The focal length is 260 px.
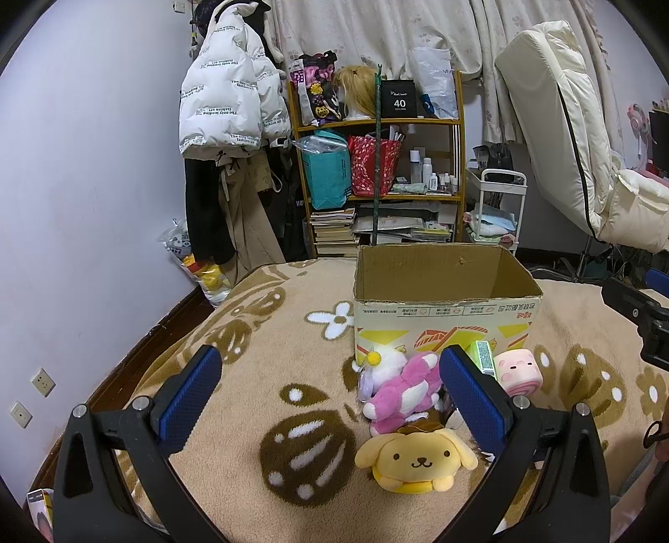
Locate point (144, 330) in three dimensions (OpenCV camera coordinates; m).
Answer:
(-0.866, 0.267, 0.945)

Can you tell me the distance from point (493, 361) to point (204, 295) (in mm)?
1350

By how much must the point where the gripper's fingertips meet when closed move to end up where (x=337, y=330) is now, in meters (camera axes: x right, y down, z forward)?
(0.010, 0.056, 0.266)

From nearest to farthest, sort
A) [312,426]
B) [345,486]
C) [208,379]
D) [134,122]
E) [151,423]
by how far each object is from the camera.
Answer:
[151,423] → [208,379] → [345,486] → [312,426] → [134,122]

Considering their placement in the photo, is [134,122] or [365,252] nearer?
[365,252]

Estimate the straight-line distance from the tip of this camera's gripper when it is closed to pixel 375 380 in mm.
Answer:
167

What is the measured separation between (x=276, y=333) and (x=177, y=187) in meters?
1.033

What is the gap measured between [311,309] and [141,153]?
3.476ft

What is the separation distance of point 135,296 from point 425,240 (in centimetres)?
131.4

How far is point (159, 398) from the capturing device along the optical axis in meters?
0.064

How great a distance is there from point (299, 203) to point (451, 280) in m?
0.937

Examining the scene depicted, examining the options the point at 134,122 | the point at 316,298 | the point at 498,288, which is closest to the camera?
the point at 498,288

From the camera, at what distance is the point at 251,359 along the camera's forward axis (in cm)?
36.4

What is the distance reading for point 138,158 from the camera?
0.810 m

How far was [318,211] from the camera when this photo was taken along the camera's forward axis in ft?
3.651

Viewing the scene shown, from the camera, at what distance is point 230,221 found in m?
1.049

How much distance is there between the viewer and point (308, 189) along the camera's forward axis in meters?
1.068

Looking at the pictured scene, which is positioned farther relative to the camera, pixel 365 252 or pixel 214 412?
pixel 365 252

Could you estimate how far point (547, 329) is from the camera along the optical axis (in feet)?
1.038

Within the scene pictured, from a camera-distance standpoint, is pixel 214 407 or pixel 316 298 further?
pixel 316 298

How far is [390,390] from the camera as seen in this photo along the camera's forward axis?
0.242m

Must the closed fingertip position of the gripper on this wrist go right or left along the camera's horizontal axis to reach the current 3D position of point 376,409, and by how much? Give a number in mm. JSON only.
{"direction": "right", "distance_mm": 45}

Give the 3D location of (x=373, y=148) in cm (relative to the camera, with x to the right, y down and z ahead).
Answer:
(16.9, -49.1, 93.3)

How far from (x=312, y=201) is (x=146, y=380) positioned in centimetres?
93.4

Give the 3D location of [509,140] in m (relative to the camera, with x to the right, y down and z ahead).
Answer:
(0.793, -0.586, 0.833)

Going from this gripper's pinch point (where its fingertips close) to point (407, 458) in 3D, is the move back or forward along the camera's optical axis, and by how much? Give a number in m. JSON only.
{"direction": "forward", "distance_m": 0.051}

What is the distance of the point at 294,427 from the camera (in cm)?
26.1
